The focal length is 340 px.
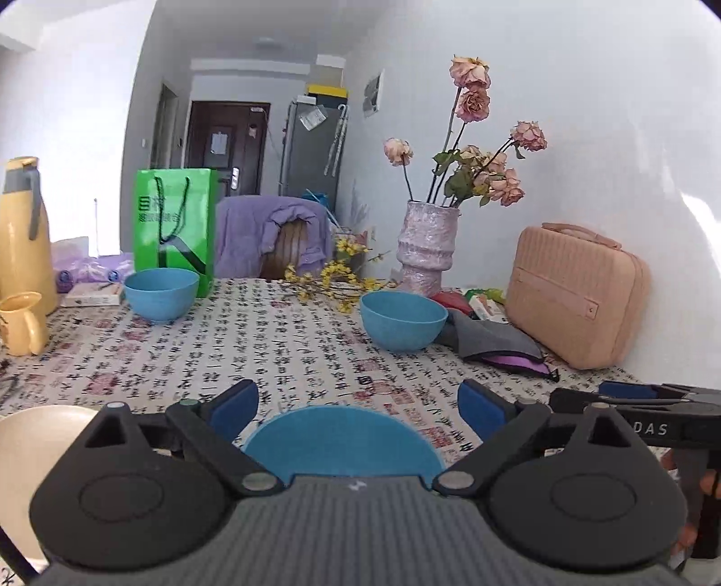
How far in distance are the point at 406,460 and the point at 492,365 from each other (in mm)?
333

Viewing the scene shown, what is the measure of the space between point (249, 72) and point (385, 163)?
3285mm

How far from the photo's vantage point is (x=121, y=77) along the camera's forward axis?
175.3 cm

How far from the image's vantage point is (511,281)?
70.5 centimetres

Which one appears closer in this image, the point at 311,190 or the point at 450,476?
the point at 450,476

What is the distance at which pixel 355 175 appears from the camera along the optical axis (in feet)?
8.400

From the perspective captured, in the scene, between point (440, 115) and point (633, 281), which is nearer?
point (633, 281)

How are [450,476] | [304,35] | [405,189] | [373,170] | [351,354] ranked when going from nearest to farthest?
[450,476]
[351,354]
[405,189]
[373,170]
[304,35]

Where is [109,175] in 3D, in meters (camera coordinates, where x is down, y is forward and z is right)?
(-1.011, 2.028, -2.014)

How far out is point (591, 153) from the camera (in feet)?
1.996

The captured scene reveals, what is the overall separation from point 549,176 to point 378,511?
94.9cm

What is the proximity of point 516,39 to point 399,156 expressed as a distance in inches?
27.88

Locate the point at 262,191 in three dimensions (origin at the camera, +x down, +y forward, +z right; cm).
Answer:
(-153.3, 446.1, -136.7)

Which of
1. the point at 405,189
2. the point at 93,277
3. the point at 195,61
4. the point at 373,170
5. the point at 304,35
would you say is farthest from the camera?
the point at 195,61

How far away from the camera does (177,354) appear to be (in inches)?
16.96

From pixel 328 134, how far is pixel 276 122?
178.0cm

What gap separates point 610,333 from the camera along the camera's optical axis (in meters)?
0.465

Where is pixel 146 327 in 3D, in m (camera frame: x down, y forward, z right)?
(0.046, 0.484, -0.357)

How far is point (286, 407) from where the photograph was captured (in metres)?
0.368

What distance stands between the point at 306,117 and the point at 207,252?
8.767 ft

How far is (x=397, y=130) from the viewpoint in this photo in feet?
5.846

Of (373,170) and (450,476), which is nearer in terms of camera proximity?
(450,476)

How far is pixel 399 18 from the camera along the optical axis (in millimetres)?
1675
